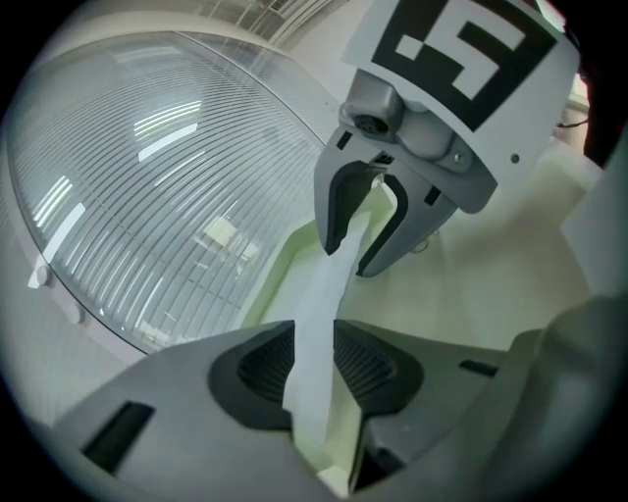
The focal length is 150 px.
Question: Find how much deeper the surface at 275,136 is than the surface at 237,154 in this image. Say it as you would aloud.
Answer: Thirteen centimetres.

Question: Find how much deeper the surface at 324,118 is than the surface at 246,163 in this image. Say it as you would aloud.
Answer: Fifty-one centimetres.

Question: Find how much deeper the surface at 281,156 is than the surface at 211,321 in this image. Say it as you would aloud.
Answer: Twenty-four centimetres.

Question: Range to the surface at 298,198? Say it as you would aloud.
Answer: Forty-six centimetres.

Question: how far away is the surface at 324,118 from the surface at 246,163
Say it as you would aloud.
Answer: Ninety-one centimetres.

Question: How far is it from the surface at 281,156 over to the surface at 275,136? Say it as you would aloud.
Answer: Ten centimetres.

